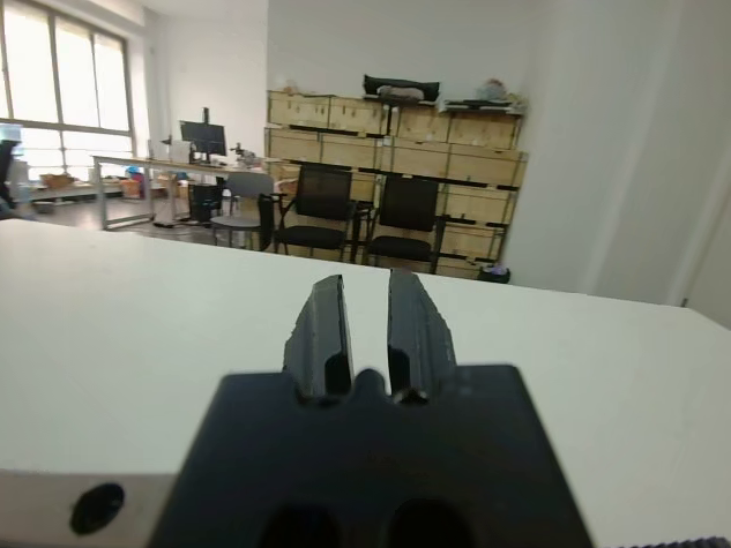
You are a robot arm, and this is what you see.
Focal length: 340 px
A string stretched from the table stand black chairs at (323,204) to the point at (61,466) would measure 7.8 feet.
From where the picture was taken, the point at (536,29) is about 8.3 feet away.
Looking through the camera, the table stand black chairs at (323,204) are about 8.2 feet away.
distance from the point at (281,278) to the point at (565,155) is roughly 7.8 feet
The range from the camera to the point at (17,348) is 1.0 feet.
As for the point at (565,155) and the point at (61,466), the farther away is the point at (565,155).
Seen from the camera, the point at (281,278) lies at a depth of 1.8 feet.
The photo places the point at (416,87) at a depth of 8.6 feet.
